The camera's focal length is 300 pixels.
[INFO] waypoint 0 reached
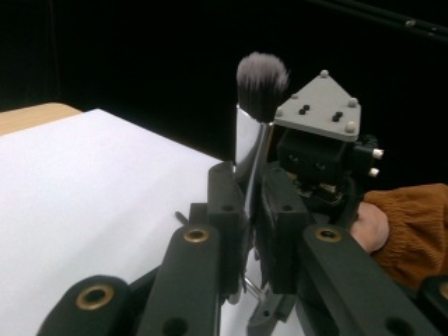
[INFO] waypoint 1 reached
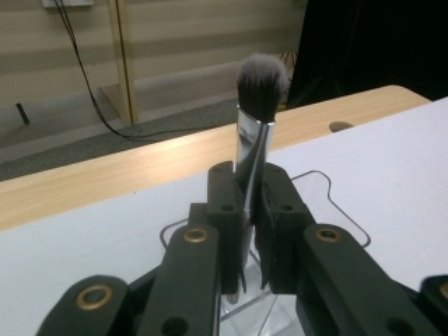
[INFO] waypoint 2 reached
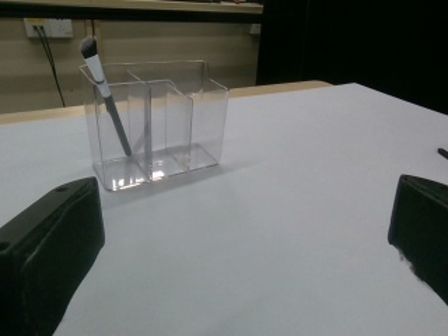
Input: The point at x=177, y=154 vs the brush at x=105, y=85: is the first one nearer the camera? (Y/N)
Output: N
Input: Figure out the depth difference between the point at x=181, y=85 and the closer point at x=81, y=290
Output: 5.2 inches
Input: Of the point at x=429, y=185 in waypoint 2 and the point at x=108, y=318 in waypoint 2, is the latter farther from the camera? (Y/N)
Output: Y
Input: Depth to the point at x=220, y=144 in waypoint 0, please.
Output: 43.4 inches
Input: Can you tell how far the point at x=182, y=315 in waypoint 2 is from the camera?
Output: 7.3 inches
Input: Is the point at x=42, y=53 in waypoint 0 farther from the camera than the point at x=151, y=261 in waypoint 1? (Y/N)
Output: Y
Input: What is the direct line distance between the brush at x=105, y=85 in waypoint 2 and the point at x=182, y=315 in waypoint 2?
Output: 6.7 inches
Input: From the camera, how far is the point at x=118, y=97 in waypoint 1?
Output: 59.4 inches
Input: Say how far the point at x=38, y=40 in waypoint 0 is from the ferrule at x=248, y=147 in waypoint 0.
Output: 56.6 inches
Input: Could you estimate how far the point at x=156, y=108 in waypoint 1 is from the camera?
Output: 68.3 inches
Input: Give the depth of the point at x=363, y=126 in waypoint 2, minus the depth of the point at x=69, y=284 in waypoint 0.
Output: 9.0 inches
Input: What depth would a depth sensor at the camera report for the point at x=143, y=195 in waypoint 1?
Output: 12.8 inches
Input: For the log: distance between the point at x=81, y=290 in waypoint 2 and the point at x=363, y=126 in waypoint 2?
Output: 17.8 inches
